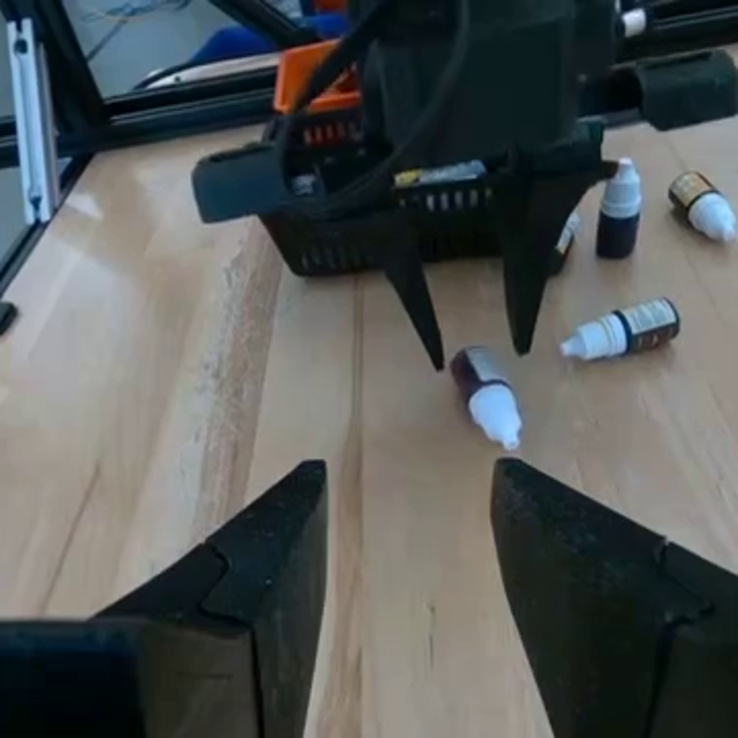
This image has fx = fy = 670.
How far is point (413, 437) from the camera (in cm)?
27.8
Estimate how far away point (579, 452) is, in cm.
25.7
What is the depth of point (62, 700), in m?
0.036
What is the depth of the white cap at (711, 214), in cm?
32.9
